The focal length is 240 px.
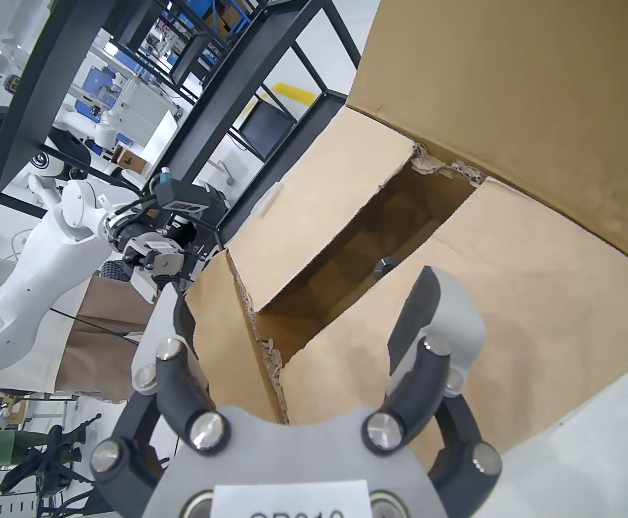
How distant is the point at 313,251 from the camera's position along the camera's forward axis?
0.756ft

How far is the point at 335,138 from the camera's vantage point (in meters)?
0.256

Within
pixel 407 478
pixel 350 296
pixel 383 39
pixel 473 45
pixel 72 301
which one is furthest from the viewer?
pixel 72 301

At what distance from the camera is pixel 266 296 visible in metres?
0.254

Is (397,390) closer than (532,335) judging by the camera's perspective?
Yes

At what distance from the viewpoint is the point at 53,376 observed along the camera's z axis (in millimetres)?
528

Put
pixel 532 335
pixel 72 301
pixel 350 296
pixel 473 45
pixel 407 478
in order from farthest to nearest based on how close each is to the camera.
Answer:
pixel 72 301, pixel 350 296, pixel 473 45, pixel 532 335, pixel 407 478

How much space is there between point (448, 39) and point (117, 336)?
2.964ft

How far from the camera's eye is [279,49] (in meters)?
0.538

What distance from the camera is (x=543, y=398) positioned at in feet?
0.337

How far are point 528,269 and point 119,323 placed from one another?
0.882 m

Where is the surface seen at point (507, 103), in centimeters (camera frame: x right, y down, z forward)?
(12.8, -9.8, 13.7)

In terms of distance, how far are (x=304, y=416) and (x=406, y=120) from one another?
0.257m

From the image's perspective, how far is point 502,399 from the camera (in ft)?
0.372

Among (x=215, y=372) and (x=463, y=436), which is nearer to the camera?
(x=463, y=436)

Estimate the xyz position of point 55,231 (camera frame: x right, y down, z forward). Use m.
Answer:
(-0.402, -0.041, 0.357)

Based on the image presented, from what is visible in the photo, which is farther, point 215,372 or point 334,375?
point 215,372

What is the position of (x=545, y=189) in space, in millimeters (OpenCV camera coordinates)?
(134, -38, 121)

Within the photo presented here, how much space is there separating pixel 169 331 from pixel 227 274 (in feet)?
0.718

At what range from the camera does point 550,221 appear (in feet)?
0.395

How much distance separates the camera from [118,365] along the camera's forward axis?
640mm

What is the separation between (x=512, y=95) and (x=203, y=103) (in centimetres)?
96.1

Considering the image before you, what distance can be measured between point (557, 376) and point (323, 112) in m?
1.063
